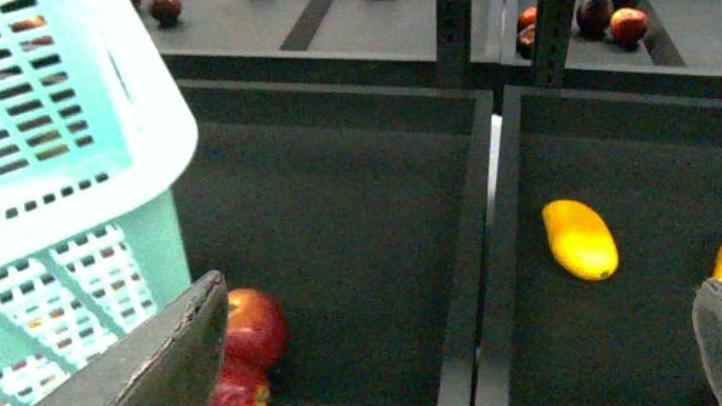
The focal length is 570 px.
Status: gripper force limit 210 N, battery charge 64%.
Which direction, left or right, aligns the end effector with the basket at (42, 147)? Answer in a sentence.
To reach the basket at (42, 147), the hand has to go left.
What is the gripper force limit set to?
The gripper force limit is set to 210 N.
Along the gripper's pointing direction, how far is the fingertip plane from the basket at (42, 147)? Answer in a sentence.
Projected onto the approach axis, the distance from the fingertips to the basket at (42, 147) comes to 29.5 cm.
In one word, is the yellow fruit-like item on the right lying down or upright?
Lying
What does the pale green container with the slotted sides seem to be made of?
Plastic
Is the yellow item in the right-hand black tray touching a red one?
No, the yellow item isn't touching anything red.
